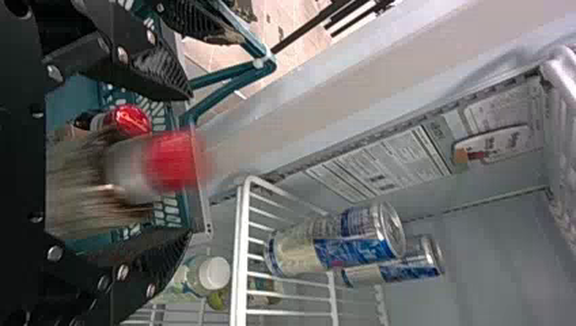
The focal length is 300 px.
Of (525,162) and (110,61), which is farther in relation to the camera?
(525,162)

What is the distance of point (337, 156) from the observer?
12.91 inches

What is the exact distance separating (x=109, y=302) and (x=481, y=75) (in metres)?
0.28

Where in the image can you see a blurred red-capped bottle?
(174, 162)

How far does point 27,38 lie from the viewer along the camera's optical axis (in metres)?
0.08

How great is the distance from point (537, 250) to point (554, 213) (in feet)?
0.19

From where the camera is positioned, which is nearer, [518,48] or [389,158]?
[518,48]

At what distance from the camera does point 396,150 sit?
12.65 inches

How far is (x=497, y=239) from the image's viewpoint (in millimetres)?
450

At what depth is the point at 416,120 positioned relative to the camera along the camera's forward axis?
27.9cm

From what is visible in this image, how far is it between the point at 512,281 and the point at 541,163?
185 millimetres

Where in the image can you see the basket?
[75, 95]

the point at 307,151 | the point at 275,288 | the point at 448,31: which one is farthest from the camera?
the point at 275,288

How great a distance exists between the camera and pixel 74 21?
0.350ft

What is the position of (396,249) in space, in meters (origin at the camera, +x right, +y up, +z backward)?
(0.087, -0.074, -0.247)

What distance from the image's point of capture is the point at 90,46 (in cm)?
10.9

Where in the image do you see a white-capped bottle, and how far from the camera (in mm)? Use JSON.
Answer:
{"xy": [207, 275], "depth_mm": 369}

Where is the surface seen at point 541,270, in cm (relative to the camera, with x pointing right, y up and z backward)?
(34.7, -15.3, -40.8)

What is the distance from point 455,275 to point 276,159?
36.0 centimetres

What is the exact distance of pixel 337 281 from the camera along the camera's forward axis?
41.0 centimetres
